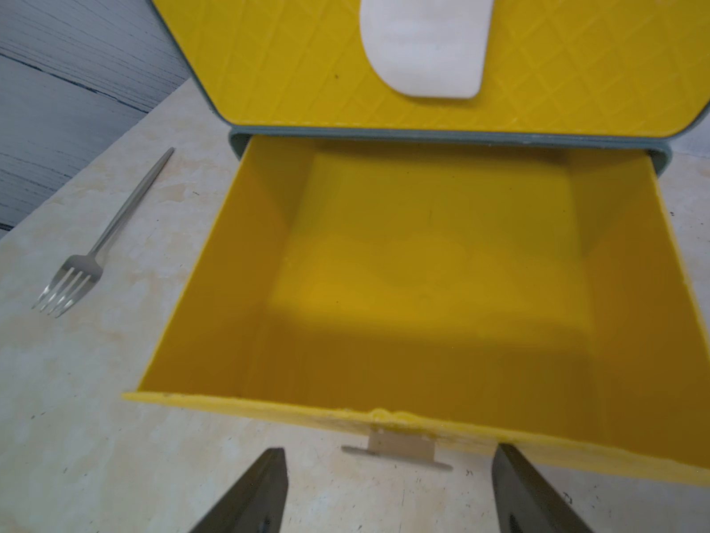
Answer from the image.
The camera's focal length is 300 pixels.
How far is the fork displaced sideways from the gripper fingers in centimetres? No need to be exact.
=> 31 centimetres left
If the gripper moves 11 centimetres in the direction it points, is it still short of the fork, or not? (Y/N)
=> Y
